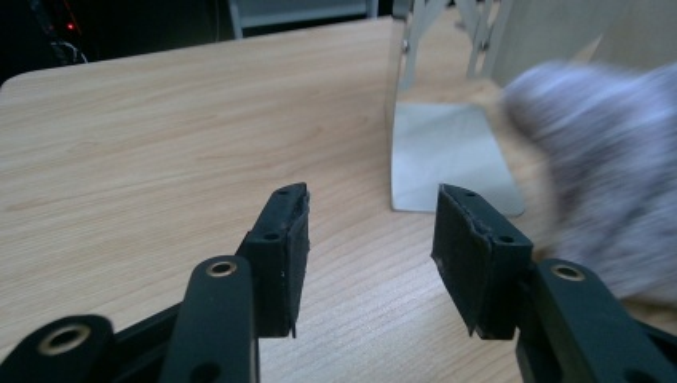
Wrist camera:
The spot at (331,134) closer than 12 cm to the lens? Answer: No.
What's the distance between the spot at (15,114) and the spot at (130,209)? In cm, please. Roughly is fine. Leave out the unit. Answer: 19
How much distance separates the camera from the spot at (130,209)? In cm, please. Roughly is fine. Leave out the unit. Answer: 22
